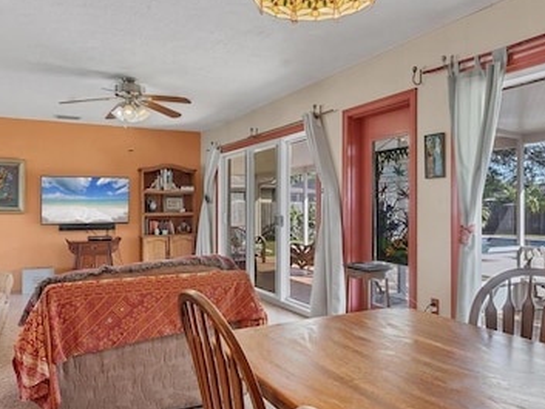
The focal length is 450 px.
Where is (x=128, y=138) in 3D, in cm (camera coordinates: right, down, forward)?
(-230, -105, 709)

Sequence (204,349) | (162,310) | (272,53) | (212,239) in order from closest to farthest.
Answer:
(204,349), (162,310), (272,53), (212,239)

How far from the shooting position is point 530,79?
290 centimetres

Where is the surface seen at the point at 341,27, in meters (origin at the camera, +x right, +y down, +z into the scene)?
(0.50, -1.28, 3.29)

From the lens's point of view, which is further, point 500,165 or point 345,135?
point 345,135

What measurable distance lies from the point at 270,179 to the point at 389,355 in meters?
4.53

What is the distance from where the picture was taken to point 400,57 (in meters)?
3.63

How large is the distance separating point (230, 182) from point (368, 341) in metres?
5.43

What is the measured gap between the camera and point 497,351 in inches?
55.7

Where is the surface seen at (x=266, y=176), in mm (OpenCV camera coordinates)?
(-90, -360, 5928)

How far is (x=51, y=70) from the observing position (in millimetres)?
4187

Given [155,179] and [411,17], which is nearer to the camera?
[411,17]

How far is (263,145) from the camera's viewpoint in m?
5.79

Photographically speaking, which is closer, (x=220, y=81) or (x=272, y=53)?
(x=272, y=53)

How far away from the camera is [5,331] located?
13.7ft

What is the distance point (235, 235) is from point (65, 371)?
4495mm

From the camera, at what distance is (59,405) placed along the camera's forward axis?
7.11ft

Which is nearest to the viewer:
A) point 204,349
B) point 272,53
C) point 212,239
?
point 204,349

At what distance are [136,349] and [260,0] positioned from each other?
1855mm

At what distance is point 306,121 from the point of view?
459 cm

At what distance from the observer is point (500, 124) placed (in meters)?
3.47

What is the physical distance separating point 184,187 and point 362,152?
12.9ft

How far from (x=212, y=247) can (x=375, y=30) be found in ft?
14.4
